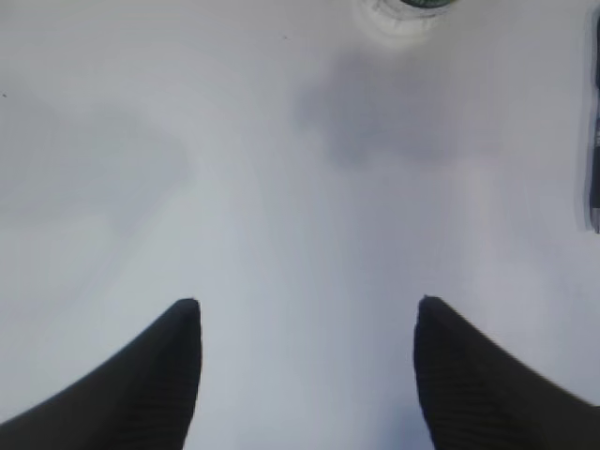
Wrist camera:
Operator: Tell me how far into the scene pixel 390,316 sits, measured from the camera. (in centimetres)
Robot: 28.8cm
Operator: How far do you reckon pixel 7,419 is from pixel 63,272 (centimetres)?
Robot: 9.3cm
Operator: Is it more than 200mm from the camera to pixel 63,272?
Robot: Yep
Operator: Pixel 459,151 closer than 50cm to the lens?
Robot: Yep
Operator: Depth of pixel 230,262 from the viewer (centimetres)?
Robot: 28.0cm
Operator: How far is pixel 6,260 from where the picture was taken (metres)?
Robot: 0.271m
